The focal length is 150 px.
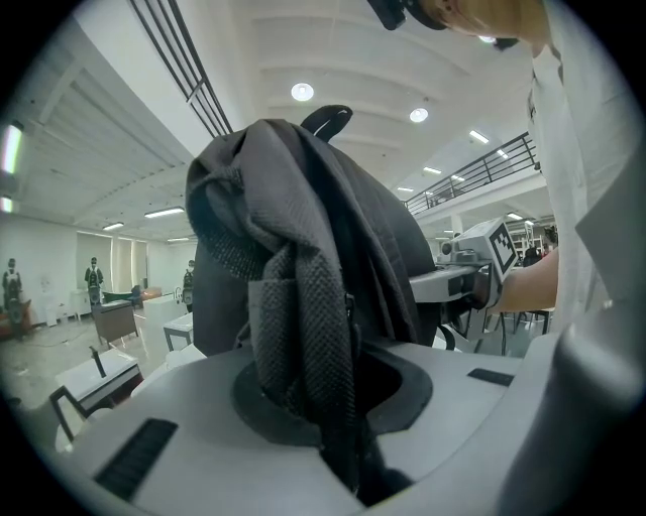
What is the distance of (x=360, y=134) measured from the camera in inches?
189.60

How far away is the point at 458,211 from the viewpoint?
3531 mm
